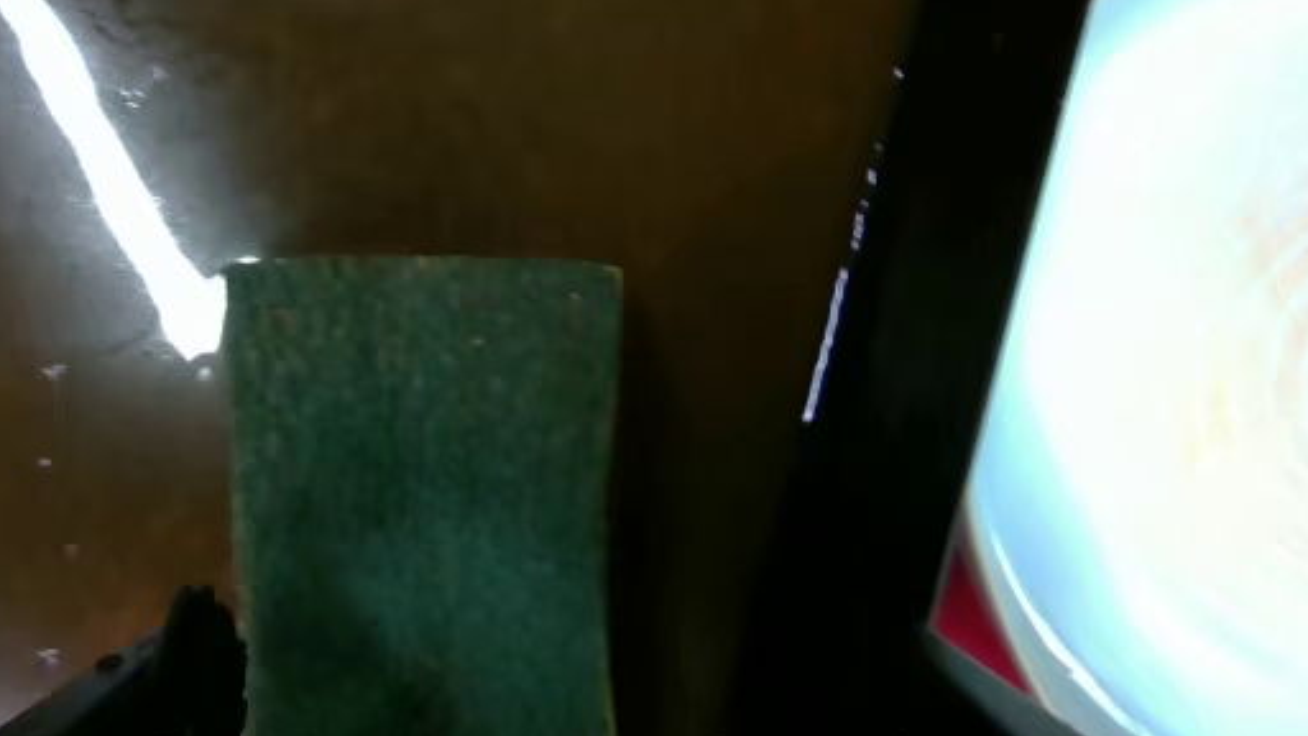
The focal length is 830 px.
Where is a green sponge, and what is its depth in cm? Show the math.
Location: (427, 532)
Edges: (234, 533), (605, 532)
Size in pixels = sqrt((605 - 234)^2 + (533 - 532)^2) = 371 px
Actual size ≈ 4.9 cm
Depth = focal length * actual size / size in pixels = 830 * 4.9 / 371 = 11.0 cm
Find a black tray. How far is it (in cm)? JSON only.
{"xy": [494, 95], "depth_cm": 13.9}
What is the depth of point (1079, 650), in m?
0.14
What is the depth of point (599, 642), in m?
0.11
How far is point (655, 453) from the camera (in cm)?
13.9
